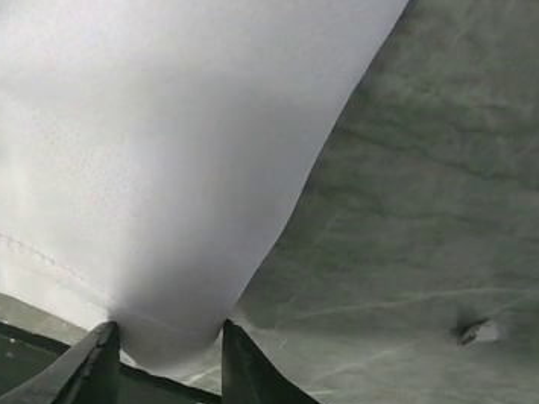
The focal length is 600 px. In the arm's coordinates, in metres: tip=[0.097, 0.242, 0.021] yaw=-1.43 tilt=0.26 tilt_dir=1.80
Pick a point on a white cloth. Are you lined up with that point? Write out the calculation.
White cloth: pixel (67, 107)
Where the gripper would land: (169, 332)
Gap right in the image ≈ -0.019 m
Gap up in the image ≈ 0.061 m
Image right, in the arm's axes = (cos(yaw), sin(yaw)) = (cos(-1.43), sin(-1.43)) = (0.140, -0.990)
Image up, in the arm's axes = (-sin(yaw), cos(yaw)) = (0.990, 0.140)
Move = gap right · image right + gap up · image up = -0.019 · (0.140, -0.990) + 0.061 · (0.990, 0.140) = (0.058, 0.027) m
New position = tip + move = (0.097, 0.242) + (0.058, 0.027) = (0.155, 0.269) m
Length of the move = √(0.058² + 0.027²) = 0.064 m
Lined up (within 0.02 m)? 0.064 ≥ 0.02, so no
